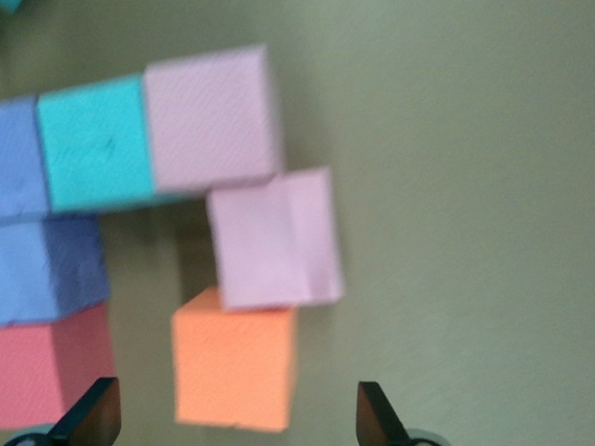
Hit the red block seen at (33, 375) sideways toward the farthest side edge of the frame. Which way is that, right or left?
Right.
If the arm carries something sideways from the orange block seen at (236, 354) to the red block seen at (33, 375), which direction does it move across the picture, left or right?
Left.
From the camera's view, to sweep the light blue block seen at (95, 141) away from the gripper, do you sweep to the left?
Yes.
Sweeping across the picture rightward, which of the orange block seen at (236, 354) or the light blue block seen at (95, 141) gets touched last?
The orange block.
